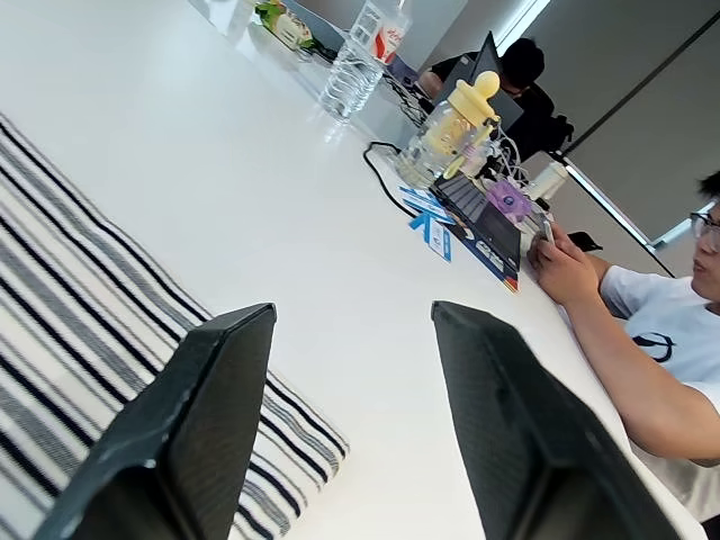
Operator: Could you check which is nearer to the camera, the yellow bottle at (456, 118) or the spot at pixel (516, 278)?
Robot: Looks like the yellow bottle at (456, 118).
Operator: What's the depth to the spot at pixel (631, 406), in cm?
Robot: Roughly 49.2 cm from the viewpoint.
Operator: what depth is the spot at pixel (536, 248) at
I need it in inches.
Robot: Close to 27.8 in.
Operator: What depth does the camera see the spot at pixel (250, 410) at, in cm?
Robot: I'd estimate 8.4 cm.
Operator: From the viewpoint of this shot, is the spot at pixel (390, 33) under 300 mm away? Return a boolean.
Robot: False
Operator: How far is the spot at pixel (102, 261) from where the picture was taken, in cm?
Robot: Roughly 18.6 cm.
